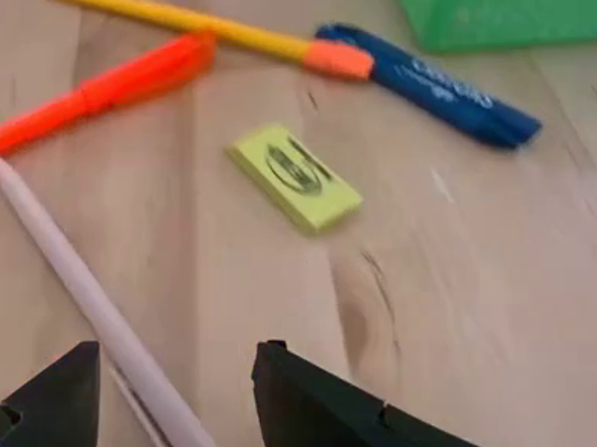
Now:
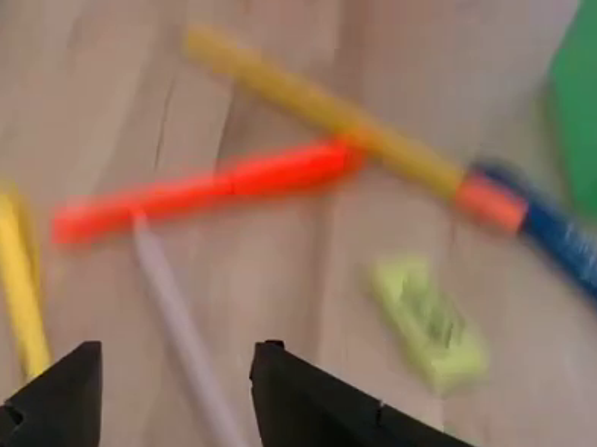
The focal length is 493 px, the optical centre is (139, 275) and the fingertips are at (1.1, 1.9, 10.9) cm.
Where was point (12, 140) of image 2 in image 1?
out of view
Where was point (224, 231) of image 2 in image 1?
[88, 145]
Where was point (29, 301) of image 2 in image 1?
out of view
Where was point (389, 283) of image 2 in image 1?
[255, 154]
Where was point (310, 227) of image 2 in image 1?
[173, 121]
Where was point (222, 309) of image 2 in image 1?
[96, 220]
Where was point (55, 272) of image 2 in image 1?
out of view
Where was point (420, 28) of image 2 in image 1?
out of view
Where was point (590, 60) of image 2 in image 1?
out of view
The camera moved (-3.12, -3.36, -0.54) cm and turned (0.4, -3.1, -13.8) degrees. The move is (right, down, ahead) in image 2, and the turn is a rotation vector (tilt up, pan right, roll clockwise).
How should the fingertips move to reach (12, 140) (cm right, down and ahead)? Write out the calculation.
In image 1: out of view, so can't triangulate
Depth ≈ 22.5 cm
Right of the camera = (x − centre x) × depth / focal length = (12 − 139) × 22.5 / 493 = -5.8 cm
Down from the camera = (y − centre y) × depth / focal length = (140 − 275) × 22.5 / 493 = -6.2 cm
From the fingertips = (right, down, depth) − fingertips = (-5.8, -6.2, 22.5) − (1.1, 1.9, 10.9) = (-6.9, -8.1, 11.6) cm
Between the fingers? no
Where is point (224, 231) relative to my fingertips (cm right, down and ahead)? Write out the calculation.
In image 1: (88, 145)
Lens distortion: small
Corrected for the turn = (88, 145) rotated by (-0.4, 3.1, 13.8) degrees = (147, 144)
Disparity in y = 144 − 231 = -87 px
Pixels from centre = 144 − 275 = -131 px
Depth = (focal length × move down − pixels from centre × move ahead) / disparity = (493 × (-3.36) − (-131) × (-0.54)) / (-87) = (-1656.48 − 70.74) / (-87) = -1727.22 / (-87) = 19.9 cm
Right of the camera = (x − centre x) × depth / focal length = (224 − 139) × 19.9 / 493 = 3.4 cm
Down from the camera = (y − centre y) × depth / focal length = (231 − 275) × 19.9 / 493 = -1.8 cm
From the fingertips = (right, down, depth) − fingertips = (3.4, -1.8, 19.9) − (1.1, 1.9, 10.9) = (2.3, -3.7, 9.0) cm
Between the fingers? no
